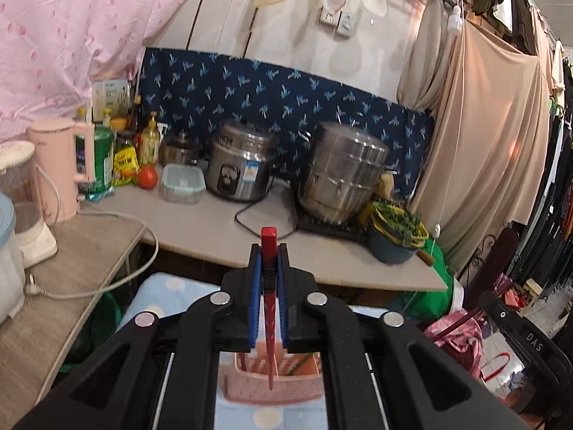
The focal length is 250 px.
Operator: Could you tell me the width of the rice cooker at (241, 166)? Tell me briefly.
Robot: Roughly 22.4 cm.
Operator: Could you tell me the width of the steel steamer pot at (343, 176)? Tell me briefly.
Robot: Roughly 25.8 cm.
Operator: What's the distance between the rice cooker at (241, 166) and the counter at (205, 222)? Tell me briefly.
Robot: 22.8 cm or so.
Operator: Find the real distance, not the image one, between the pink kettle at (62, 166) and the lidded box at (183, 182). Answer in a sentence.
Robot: It comes to 41.0 cm.
